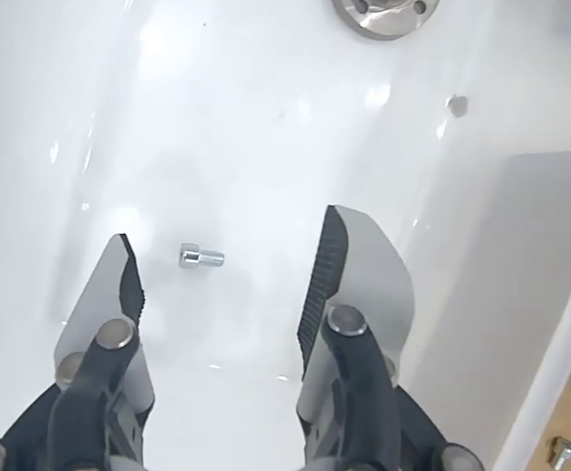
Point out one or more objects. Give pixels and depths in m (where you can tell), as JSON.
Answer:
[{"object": "small bolt", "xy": [202, 254], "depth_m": 0.196}, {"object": "clear plastic bin", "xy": [252, 103]}]

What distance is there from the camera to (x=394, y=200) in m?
0.218

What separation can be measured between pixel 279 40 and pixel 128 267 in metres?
0.142

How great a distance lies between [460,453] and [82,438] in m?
0.067

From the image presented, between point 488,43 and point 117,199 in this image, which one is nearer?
point 117,199

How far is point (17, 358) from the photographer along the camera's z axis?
0.182m

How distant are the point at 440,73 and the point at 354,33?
0.173 feet

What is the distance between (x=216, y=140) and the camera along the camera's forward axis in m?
0.188

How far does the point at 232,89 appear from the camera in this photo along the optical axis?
0.607 ft

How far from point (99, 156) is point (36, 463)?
142mm

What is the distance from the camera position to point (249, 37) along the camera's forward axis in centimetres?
18.2

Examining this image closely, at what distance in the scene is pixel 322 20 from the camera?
7.45 inches

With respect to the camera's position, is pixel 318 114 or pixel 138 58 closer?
pixel 138 58

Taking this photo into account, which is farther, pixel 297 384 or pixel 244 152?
pixel 297 384

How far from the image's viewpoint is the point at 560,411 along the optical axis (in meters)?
0.288

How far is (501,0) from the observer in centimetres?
21.0

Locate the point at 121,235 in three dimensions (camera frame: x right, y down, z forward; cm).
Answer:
(-4.9, 0.1, 10.8)

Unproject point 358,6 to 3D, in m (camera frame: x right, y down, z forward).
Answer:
(0.035, -0.109, 0.180)
